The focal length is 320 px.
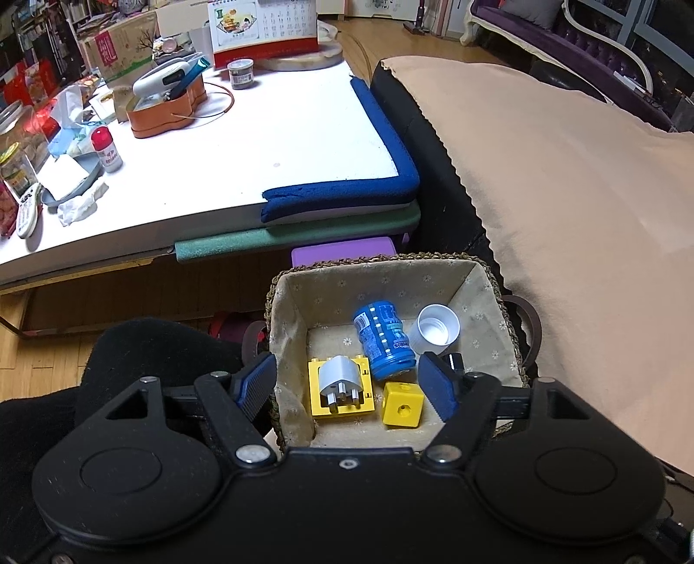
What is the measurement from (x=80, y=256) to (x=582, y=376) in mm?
668

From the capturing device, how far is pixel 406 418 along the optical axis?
0.977 feet

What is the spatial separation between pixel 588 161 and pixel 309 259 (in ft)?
1.497

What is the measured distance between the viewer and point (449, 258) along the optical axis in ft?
1.092

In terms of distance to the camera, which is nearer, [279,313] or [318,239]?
[279,313]

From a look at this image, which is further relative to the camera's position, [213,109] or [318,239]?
[213,109]

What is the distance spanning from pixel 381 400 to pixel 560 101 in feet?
2.322

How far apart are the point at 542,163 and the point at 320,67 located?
554 millimetres

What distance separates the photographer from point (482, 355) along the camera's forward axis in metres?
0.325

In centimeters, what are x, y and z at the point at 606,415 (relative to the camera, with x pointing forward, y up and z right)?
(20.9, -11.9, 23.4)

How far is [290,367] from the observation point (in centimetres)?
29.1

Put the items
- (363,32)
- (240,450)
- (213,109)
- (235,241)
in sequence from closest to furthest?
(240,450) < (235,241) < (213,109) < (363,32)

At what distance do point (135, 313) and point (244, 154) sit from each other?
1.553ft

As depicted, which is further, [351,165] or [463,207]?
[351,165]

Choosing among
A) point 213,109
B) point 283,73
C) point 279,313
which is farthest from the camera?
point 283,73

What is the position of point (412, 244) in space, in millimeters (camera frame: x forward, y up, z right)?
(509, 63, 99)

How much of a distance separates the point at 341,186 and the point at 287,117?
0.712ft

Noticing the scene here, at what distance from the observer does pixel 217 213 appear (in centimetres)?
39.4

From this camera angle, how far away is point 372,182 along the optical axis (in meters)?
0.419

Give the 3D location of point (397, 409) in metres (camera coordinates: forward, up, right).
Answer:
(0.297, -0.121, 0.045)

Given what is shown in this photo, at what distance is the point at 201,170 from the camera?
42.7cm

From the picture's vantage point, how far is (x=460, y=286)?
35.5cm

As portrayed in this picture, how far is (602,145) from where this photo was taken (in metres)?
0.427
